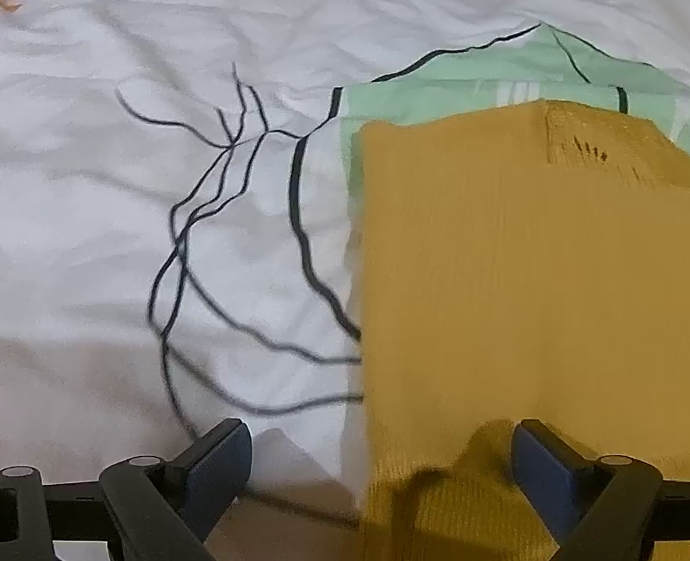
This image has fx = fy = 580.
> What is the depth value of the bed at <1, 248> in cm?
18.9
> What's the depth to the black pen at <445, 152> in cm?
Black pen not found
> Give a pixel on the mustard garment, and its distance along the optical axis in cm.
<661, 294>, 17.6cm
